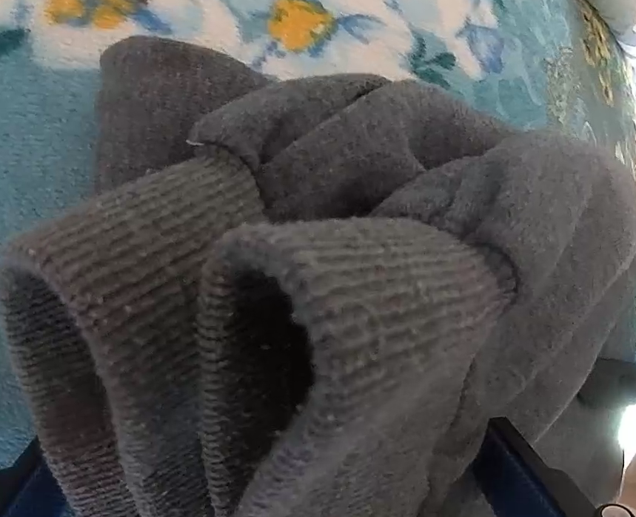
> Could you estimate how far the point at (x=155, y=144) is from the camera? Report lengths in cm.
approx. 8.0cm
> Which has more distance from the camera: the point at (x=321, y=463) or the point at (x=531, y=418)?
the point at (x=531, y=418)
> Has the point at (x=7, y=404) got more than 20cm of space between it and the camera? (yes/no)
no
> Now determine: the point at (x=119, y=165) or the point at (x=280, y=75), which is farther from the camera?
the point at (x=280, y=75)
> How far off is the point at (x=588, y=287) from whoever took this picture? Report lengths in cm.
approx. 9.6cm
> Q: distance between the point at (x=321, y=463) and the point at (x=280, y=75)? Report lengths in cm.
approx. 11.2cm
